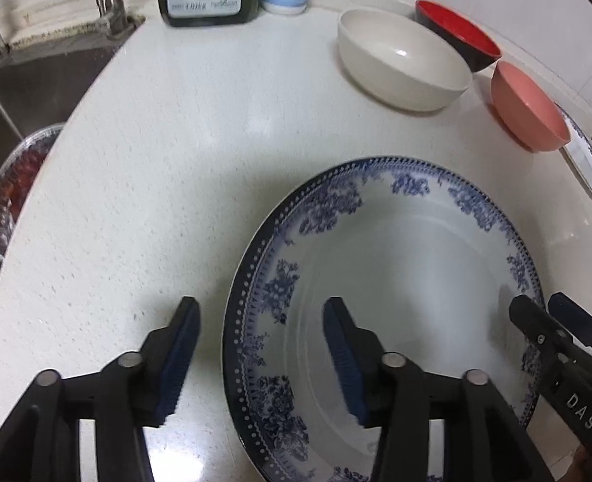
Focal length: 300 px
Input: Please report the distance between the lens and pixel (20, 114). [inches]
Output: It's roughly 12.1 inches from the lens.
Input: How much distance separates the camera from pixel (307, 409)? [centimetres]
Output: It's about 12.0 centimetres away.
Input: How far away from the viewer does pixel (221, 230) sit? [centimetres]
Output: Somewhere near 16.3 centimetres.
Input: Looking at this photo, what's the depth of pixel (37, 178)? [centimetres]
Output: Around 15.3 centimetres.
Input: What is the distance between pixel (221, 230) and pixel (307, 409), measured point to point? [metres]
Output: roughly 0.105 metres
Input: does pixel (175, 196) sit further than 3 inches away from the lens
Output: Yes
